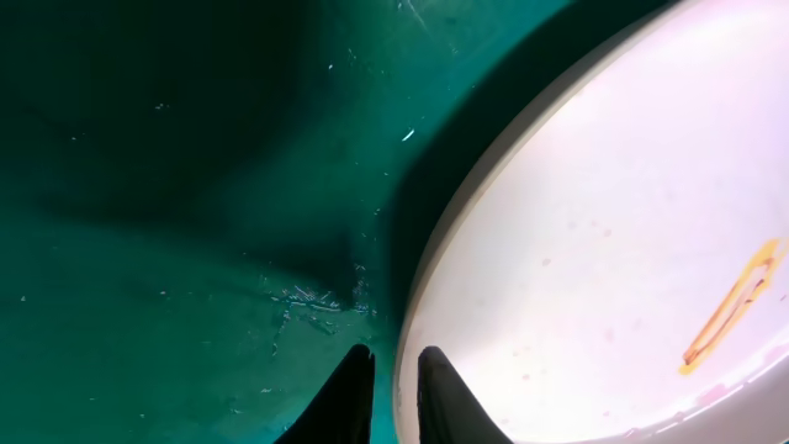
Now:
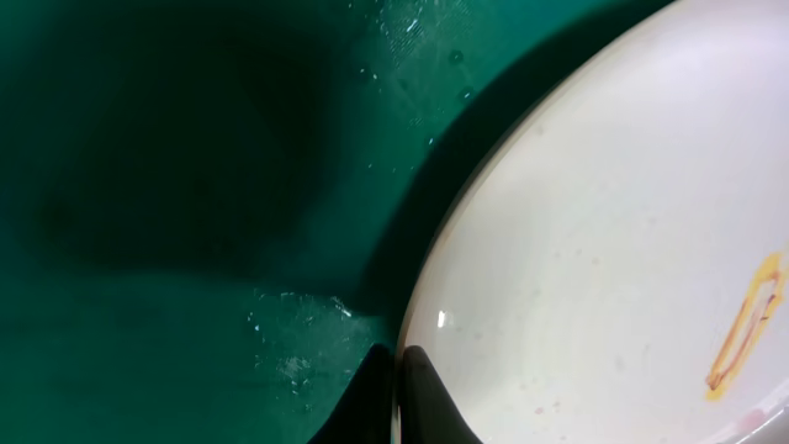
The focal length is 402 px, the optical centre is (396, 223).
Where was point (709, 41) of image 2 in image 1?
out of view
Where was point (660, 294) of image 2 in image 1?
[711, 262]
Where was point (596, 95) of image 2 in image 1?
[724, 52]
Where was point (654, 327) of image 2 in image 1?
[696, 293]
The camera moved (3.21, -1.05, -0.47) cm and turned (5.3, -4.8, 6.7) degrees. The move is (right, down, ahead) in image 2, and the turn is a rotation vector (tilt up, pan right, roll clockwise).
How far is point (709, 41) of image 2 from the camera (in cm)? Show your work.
In image 1: out of view, so can't triangulate
Estimated depth ≈ 9.3 cm
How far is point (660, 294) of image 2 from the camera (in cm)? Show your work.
In image 1: (711, 262)
Lens distortion: small
Corrected for the turn = (711, 262) rotated by (-5.3, 4.8, -6.7) degrees = (778, 262)
Disparity in x = 778 − 660 = 118 px
Pixels from centre = 778 − 396 = 382 px
Depth = (focal length × move right − pixels from centre × move ahead) ÷ disparity = (402 × 3.21 − 382 × (-0.47)) ÷ 118 = (1290.42 − (-179.54)) ÷ 118 = 1469.96 ÷ 118 = 12.5 cm
